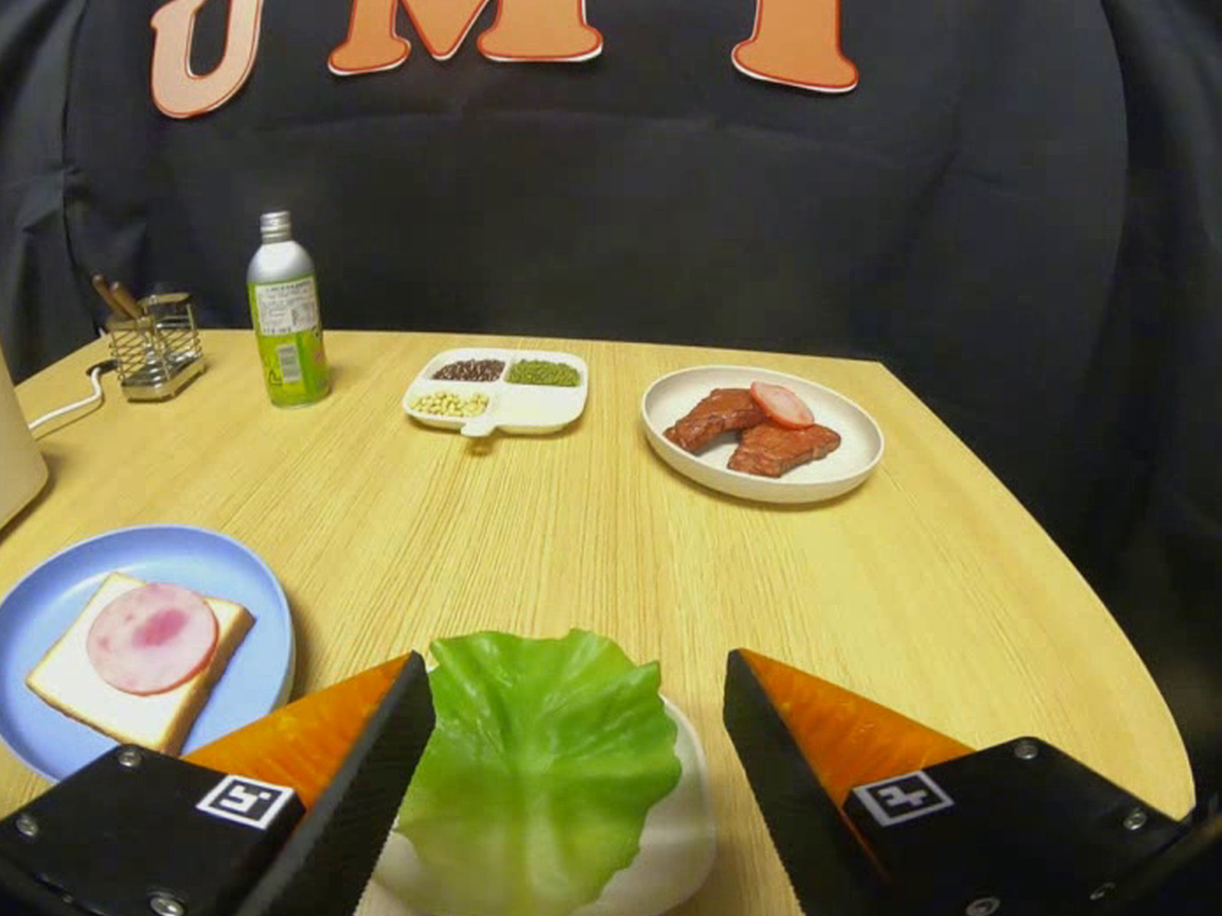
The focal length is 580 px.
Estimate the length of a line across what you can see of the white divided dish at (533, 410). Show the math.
Actual size ≈ 16.4 cm
Edge pixels: (409, 387), (588, 394)
Size in pixels = √((588 − 409)² + (394 − 387)²) = 179 px
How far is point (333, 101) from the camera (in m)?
0.606
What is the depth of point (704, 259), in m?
0.683
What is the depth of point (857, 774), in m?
0.078
